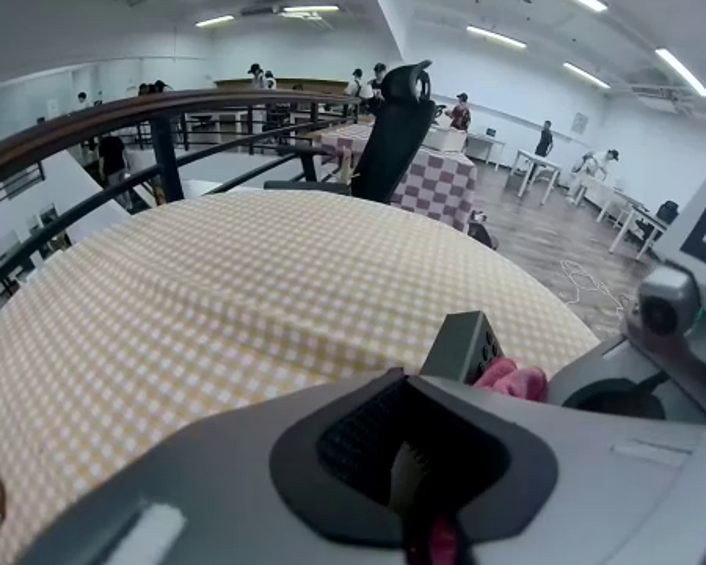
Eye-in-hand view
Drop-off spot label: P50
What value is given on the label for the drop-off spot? The drop-off spot label is P50.
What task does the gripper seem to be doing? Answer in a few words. Handling items on a table
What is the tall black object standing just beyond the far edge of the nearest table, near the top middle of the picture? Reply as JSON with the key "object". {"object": "office chair"}
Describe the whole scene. A gripper is held over a table with a yellow and white checked cloth, with a dark grey box-like object and something pink close to it. Beyond it is a large white room with a wooden-looking floor, ceiling lights, white tables and several people. A dark railing runs along the left side.
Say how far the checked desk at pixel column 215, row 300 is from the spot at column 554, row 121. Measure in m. roughly 7.9 metres
